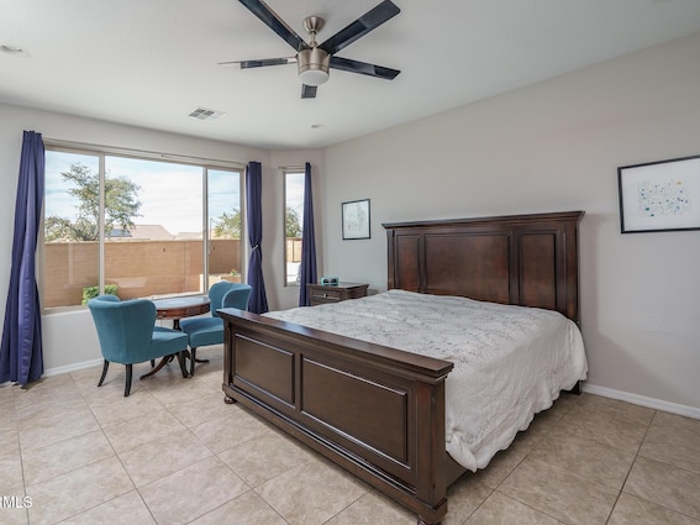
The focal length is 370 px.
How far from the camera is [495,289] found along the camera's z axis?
3.62 metres

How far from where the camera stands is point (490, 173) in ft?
12.6

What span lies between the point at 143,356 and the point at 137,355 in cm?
6

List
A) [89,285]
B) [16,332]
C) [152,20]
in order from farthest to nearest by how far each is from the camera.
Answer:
[89,285]
[16,332]
[152,20]

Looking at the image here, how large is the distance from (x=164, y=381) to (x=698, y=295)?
452cm

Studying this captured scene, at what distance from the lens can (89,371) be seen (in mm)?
3899

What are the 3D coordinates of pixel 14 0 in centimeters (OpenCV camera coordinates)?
(-196, -153, 210)

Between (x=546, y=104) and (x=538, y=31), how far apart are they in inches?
37.2

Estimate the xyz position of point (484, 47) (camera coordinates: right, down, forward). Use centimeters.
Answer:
(100, -160, 280)

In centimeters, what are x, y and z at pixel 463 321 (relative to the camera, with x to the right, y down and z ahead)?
(84, 44, 277)

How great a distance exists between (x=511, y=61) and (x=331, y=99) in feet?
5.38

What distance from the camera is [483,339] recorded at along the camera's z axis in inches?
90.1

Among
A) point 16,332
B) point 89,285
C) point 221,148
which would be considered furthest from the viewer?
point 221,148

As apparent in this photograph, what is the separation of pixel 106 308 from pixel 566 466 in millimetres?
3460

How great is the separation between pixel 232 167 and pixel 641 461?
521cm

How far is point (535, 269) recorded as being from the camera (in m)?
3.37

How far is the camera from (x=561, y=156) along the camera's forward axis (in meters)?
3.36

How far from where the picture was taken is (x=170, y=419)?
9.14ft

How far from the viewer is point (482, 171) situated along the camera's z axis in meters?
3.89

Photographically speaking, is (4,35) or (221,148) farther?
(221,148)

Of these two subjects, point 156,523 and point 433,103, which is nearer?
point 156,523

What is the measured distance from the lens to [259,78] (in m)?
3.20

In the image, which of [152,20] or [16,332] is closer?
[152,20]
